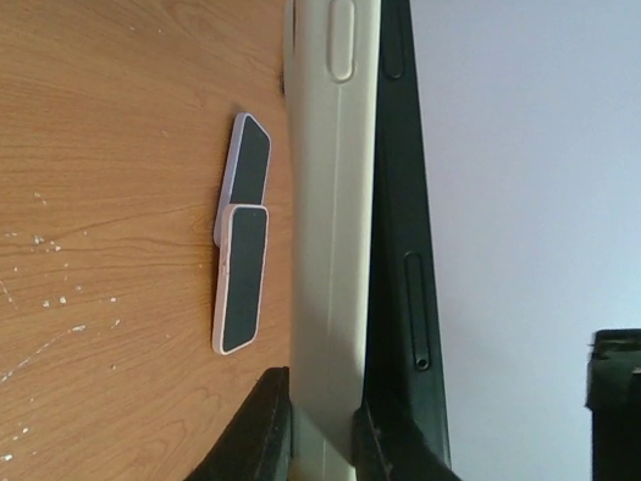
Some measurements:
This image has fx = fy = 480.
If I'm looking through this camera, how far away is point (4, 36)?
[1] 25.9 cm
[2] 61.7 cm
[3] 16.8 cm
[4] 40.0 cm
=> 1
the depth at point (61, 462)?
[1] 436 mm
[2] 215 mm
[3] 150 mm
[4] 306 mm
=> 4
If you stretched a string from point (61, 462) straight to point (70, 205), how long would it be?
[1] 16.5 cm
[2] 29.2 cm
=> 1
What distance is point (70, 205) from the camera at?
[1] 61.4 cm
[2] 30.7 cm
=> 2
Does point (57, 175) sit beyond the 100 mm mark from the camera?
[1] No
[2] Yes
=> 2
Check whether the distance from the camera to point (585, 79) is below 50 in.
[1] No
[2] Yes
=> 2
